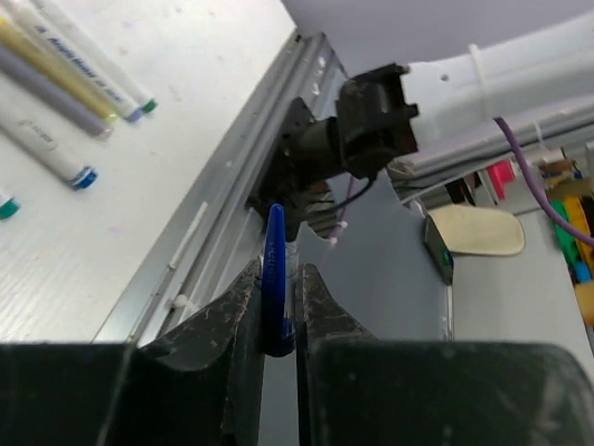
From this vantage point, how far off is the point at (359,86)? about 41.0 cm
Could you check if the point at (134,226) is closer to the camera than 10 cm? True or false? false
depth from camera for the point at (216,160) about 39.4 cm
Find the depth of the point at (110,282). about 27.3 cm
